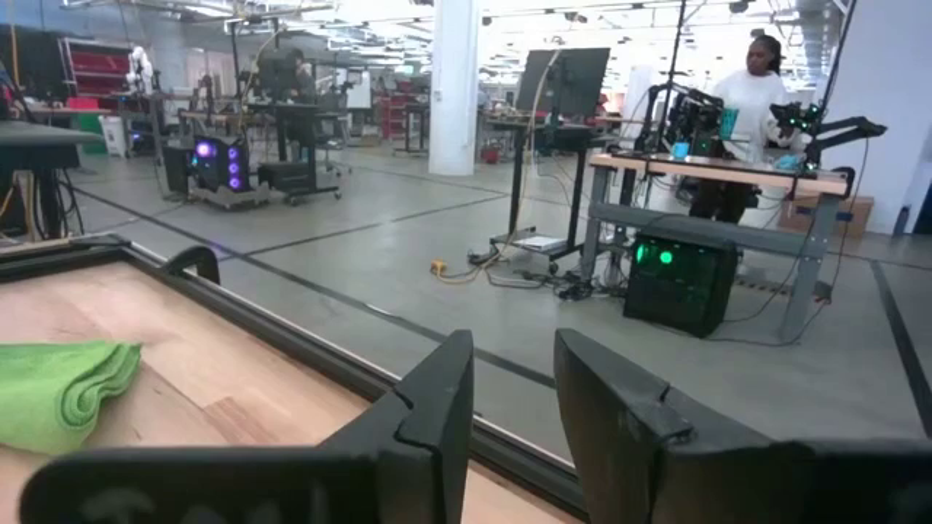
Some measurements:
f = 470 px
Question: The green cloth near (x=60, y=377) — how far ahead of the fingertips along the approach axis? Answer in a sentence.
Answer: Along the gripper's pointing direction, the green cloth near (x=60, y=377) lies ahead of the fingertips by 20.3 centimetres.

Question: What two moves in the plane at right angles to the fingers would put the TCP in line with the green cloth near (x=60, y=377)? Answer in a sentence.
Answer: In the wrist camera view, aligning the jaws with the green cloth near (x=60, y=377) takes a move of 31.7 centimetres to the left and 14.8 centimetres down.

